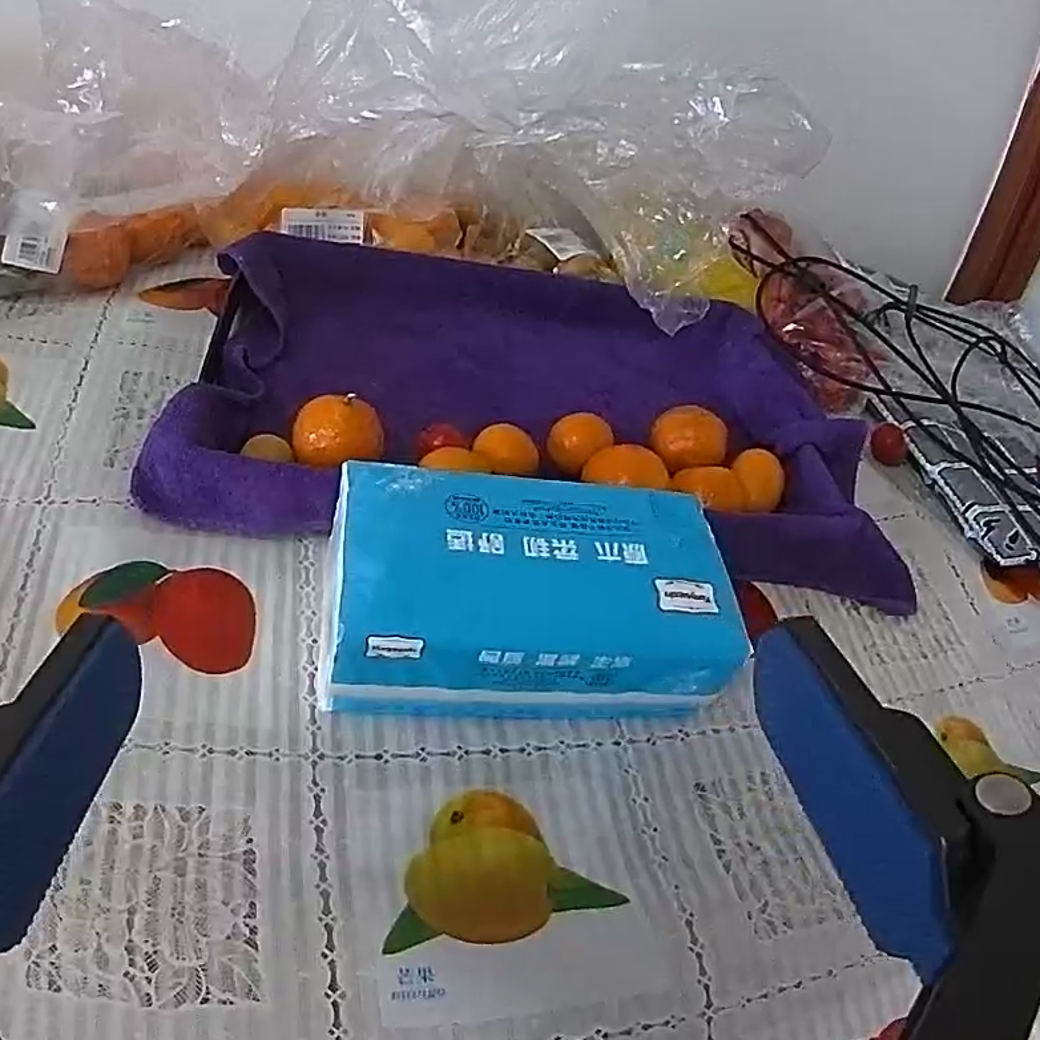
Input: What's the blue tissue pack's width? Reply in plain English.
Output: I'd put it at 9.3 cm.
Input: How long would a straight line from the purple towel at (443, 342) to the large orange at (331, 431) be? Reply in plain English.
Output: I get 15.0 cm.
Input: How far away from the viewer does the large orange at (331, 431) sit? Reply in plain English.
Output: That's 36.2 cm.
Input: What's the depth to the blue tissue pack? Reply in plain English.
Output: The blue tissue pack sits about 27.7 cm away.
